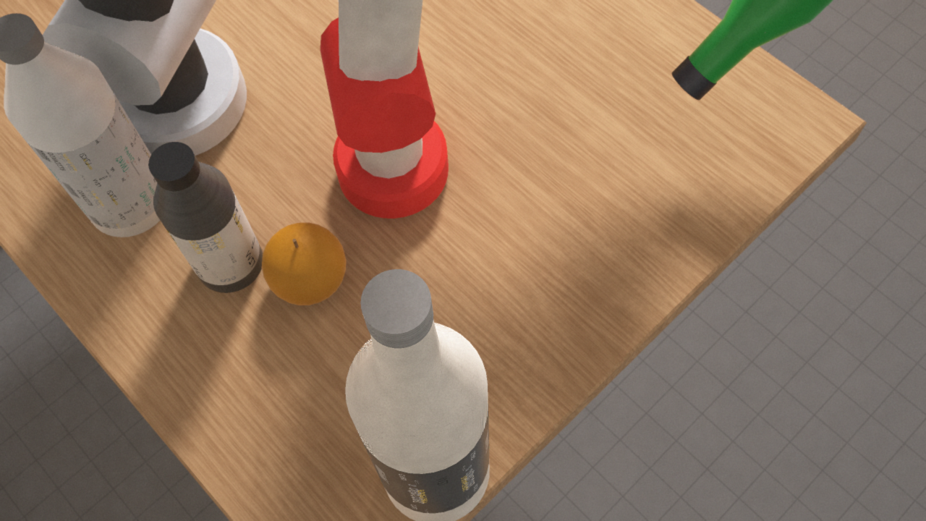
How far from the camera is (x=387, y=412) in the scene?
470 millimetres

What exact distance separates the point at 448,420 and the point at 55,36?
42.5 centimetres

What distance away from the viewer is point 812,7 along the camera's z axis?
65.5cm

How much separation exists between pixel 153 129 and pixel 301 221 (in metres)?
0.141

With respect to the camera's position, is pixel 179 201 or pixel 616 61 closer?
pixel 179 201

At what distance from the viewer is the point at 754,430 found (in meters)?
1.336

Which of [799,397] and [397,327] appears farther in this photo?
[799,397]

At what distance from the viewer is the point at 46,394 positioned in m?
1.393

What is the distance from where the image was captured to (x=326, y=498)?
66.7 centimetres

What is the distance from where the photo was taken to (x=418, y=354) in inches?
16.71

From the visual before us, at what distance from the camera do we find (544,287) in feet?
2.402

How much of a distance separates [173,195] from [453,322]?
0.226 metres

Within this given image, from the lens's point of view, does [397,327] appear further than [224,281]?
No

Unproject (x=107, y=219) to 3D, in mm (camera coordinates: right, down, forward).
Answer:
(-276, -32, 736)

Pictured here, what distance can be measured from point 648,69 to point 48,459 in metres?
1.023

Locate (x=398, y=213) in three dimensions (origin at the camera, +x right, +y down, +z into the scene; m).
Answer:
(-0.051, -0.038, 0.752)

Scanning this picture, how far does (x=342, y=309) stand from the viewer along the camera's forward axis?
729 millimetres
